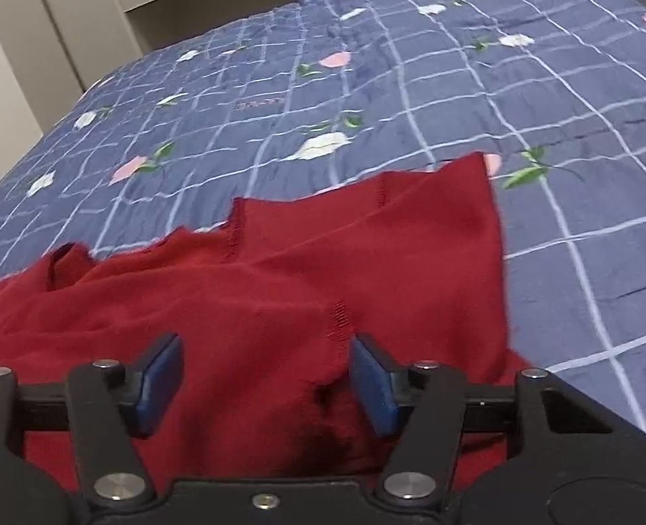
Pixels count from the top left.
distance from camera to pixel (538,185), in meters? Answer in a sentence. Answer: The camera sees pixel (538,185) at a depth of 0.25 meters.
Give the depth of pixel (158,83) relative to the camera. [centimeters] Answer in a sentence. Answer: The range from the camera to pixel (158,83) is 78 centimeters.
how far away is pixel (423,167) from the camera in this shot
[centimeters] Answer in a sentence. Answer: Seen from the camera, pixel (423,167) lies at a depth of 31 centimeters.
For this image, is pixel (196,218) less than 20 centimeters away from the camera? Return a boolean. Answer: False
